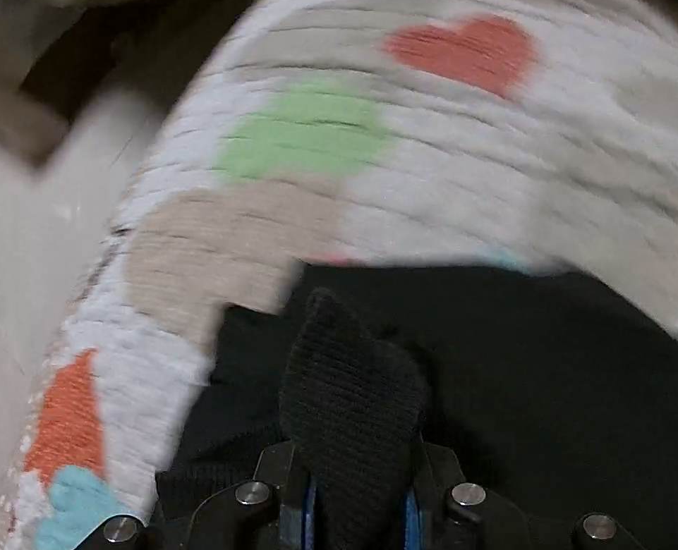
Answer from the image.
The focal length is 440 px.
How far is the spot at pixel <442, 88> from where the picture was taken, in centimetres? Roughly is fine.
23

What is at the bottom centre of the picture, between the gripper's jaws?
It is a bunched-up piece of black ribbed fabric, which looks like part of a garment.

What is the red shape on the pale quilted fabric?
It is a heart printed on the fabric.

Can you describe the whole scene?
A gripper is pinching a fold of black cloth that lies on a pale quilted cover decorated with colourful shapes. The cover has a curved edge, with a light surface visible beyond it on the left. The picture is somewhat blurry.

